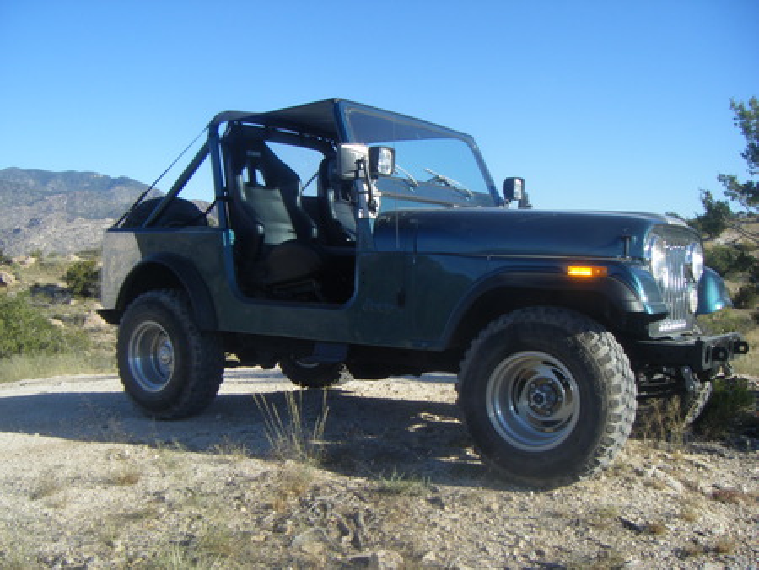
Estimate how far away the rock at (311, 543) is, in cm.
332.8
